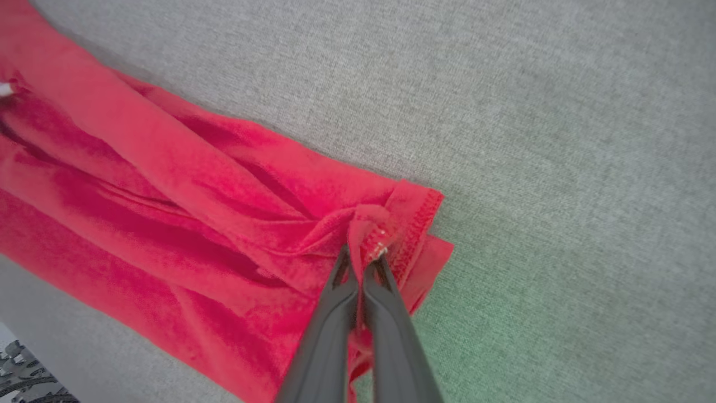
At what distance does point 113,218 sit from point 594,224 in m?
0.225

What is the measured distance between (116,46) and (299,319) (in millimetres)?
190

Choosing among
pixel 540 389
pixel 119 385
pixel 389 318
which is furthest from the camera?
pixel 119 385

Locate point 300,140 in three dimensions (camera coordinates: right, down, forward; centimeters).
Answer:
(-2.8, -3.0, 13.5)

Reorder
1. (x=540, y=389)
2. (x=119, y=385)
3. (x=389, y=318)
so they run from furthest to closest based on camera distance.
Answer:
(x=119, y=385), (x=540, y=389), (x=389, y=318)

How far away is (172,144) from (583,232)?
0.182 m

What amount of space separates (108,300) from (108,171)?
0.069 metres

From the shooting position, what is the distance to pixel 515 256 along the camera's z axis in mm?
115

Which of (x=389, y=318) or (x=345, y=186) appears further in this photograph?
(x=345, y=186)

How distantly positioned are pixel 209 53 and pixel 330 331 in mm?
157

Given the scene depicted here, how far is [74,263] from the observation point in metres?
0.148

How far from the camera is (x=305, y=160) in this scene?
4.86 inches

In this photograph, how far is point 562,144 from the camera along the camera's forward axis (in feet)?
0.385

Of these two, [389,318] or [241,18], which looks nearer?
[389,318]

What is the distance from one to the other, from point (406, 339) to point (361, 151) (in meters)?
0.087

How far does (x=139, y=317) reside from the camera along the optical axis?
139 mm

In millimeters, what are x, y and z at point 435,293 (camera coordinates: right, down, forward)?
(34, 40, 120)

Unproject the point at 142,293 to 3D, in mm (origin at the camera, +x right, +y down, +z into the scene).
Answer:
(-110, 48, 139)

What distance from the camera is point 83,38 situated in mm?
162

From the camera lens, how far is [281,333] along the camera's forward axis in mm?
124

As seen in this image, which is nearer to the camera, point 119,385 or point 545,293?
point 545,293

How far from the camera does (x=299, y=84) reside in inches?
5.40

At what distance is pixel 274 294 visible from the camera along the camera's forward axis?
0.122m
